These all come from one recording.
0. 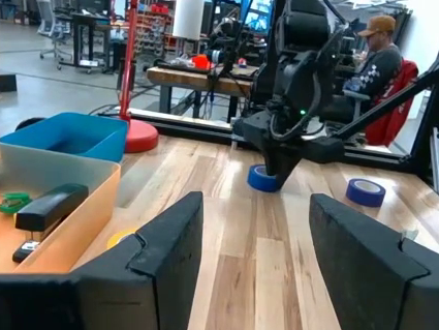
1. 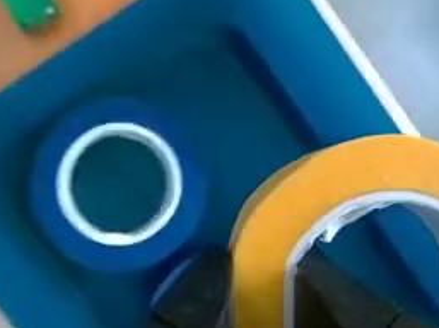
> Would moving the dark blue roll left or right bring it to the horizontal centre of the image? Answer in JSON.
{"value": "right"}
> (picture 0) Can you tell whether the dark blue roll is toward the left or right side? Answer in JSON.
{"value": "right"}
